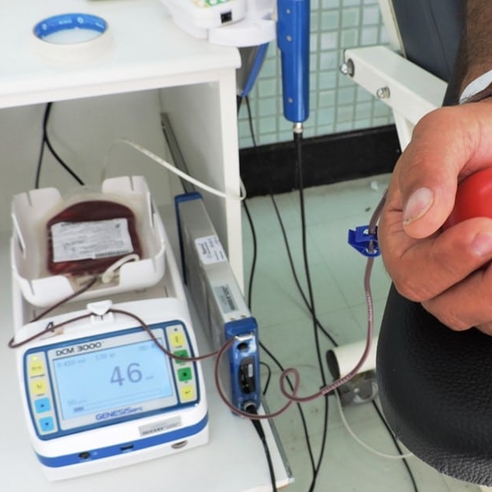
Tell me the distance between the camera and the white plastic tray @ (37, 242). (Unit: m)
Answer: 1.32 m from the camera.
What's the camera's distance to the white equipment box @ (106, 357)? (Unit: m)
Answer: Around 1.16 m.
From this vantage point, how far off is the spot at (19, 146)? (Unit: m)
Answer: 1.57 m or so.
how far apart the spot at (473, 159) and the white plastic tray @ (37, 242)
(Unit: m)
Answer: It's about 0.64 m.
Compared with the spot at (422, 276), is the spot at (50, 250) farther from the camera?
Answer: Yes
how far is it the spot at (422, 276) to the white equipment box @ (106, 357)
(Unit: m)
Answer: 0.45 m or so.
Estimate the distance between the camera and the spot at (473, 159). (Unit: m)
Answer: Estimated at 0.93 m.
